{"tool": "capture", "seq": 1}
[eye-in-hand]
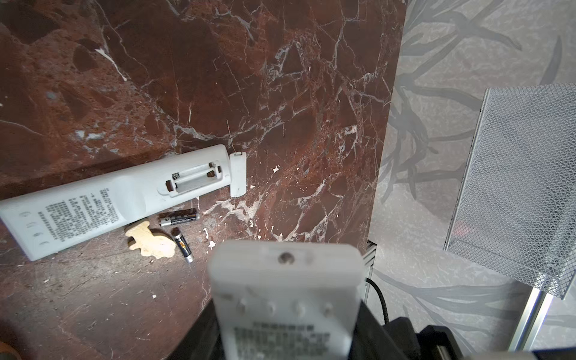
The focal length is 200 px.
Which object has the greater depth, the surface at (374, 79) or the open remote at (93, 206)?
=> surface at (374, 79)
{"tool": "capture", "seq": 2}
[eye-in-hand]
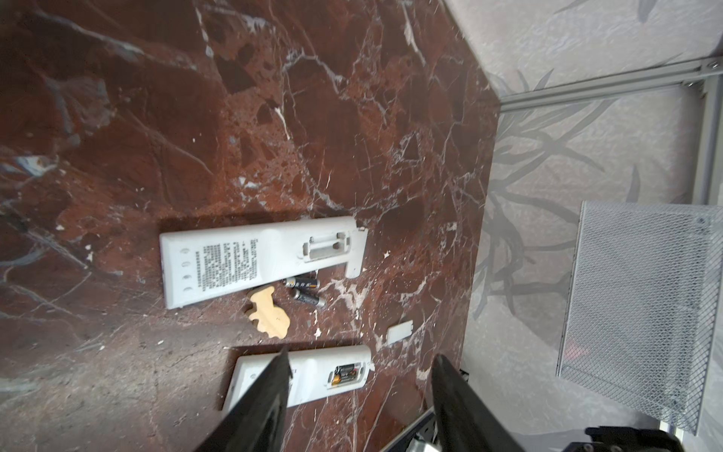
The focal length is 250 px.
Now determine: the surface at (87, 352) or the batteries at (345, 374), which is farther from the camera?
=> batteries at (345, 374)
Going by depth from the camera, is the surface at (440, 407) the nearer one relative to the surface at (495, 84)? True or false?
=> true
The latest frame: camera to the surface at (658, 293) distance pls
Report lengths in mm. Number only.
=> 500
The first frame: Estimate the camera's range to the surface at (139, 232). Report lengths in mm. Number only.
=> 214
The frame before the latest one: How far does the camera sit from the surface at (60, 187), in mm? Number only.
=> 166
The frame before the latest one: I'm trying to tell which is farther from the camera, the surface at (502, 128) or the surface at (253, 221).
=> surface at (502, 128)
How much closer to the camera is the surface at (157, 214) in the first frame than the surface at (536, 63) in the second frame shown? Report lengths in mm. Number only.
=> 344
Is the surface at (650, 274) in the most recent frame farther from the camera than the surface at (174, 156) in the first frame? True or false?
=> true
